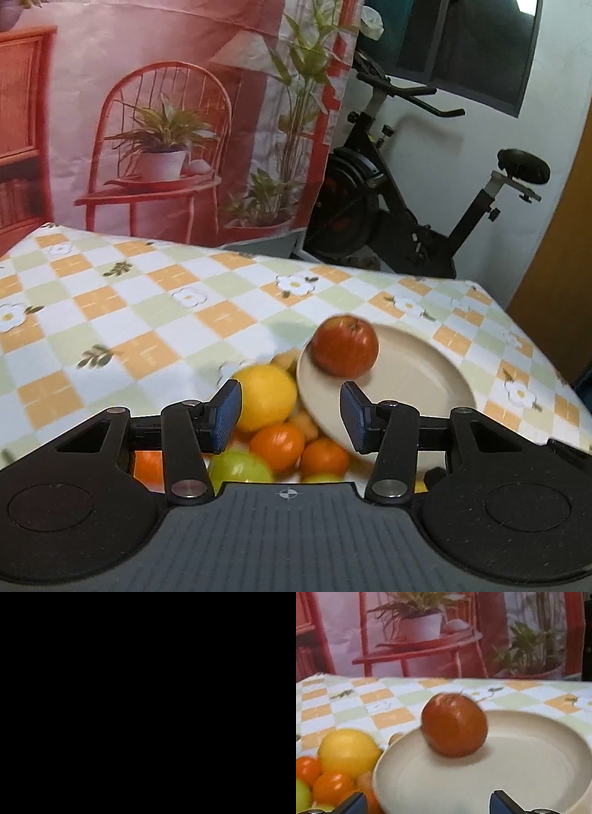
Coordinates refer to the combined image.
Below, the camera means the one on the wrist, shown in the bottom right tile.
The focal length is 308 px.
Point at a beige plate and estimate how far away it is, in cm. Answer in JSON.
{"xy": [546, 766], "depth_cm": 26.7}
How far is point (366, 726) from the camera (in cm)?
41.9
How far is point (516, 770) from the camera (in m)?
0.27
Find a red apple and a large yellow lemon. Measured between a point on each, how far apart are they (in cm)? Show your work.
Red apple: pixel (454, 724), depth ≈ 28.7 cm
Large yellow lemon: pixel (349, 752), depth ≈ 28.0 cm
Gap in the image plane ≈ 10.2 cm
Depth gap = 28.7 − 28.0 = 0.7 cm
Straight-line distance = √(gap in the image plane² + depth gap²) = √(10.2² + 0.7²) = 10.2 cm
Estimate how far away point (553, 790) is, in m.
0.24
